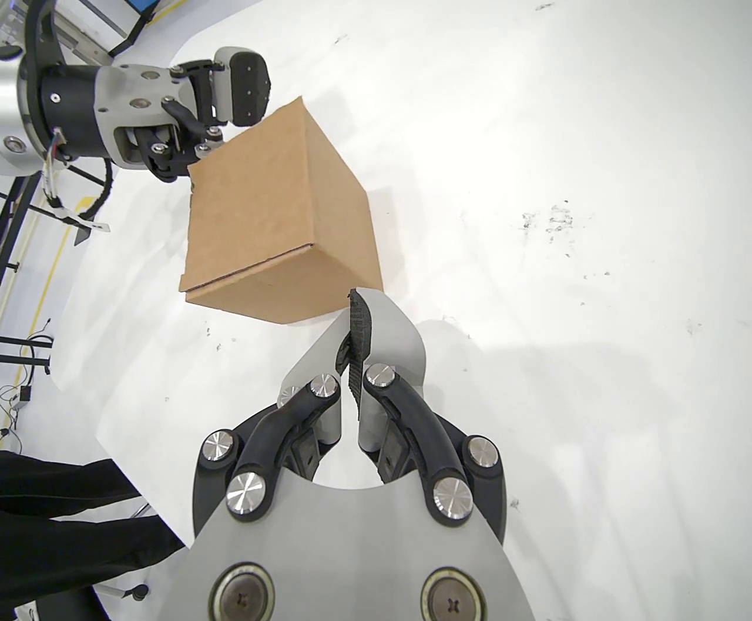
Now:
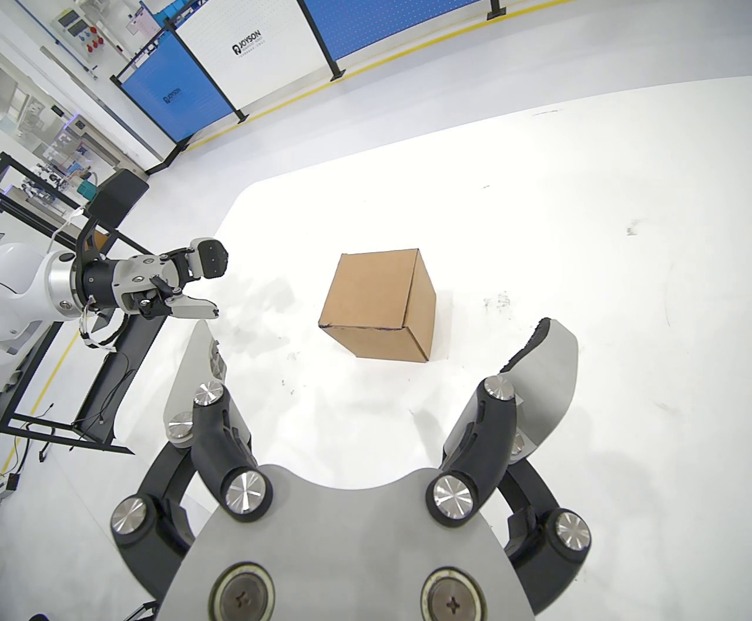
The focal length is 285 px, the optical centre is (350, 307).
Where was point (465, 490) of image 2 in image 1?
on the gripper
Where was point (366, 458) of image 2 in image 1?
hidden
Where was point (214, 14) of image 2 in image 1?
out of view
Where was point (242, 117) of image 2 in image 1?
out of view
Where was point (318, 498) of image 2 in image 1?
on the gripper
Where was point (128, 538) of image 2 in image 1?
on the gripper
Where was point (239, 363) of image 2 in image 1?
[160, 299]
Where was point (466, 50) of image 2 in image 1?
out of view
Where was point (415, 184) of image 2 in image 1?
[419, 7]
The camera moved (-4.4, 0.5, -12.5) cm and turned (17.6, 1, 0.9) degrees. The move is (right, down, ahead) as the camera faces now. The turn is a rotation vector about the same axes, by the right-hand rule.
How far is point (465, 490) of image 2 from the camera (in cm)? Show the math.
Match in image 1: it moves with the camera, so can't triangulate
Depth ≈ 5.7 cm
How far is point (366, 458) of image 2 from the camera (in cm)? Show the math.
Match in image 1: hidden, so can't triangulate
Depth ≈ 26.5 cm
